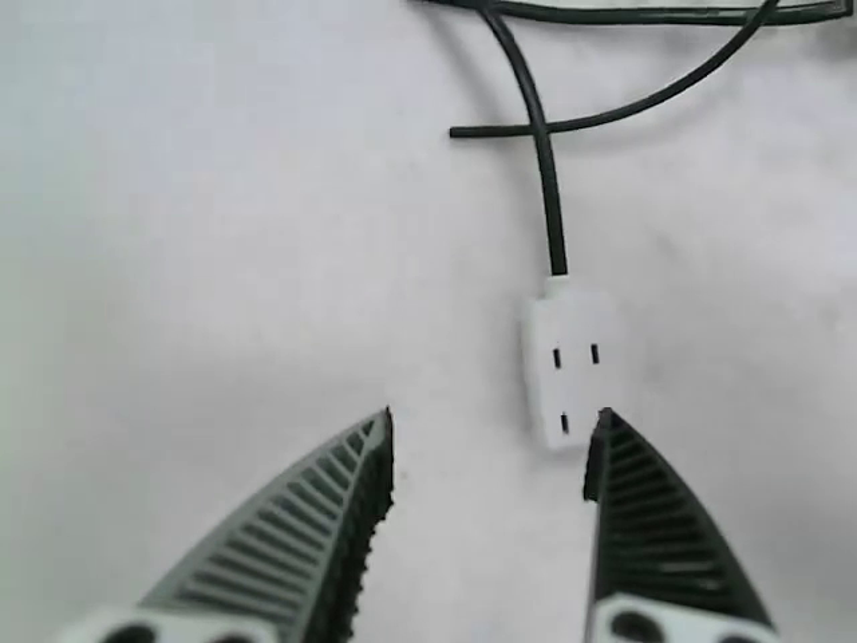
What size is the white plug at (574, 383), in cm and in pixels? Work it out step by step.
True span ≈ 5.8 cm
Edges: (571, 280), (577, 444)
Span in pixels = √((577 − 571)² + (444 − 280)²) = 164 px
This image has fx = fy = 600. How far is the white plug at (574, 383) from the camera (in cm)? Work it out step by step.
Distance from the camera = focal length × true span / span in pixels = 600 × 5.8 / 164 = 21.2 cm
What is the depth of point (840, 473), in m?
0.201
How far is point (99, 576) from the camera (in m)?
0.258
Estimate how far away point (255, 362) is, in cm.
23.1
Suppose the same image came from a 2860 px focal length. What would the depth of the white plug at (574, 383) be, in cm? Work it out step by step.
Distance from the camera = focal length × true span / span in pixels = 2860 × 5.8 / 164 = 101.1 cm
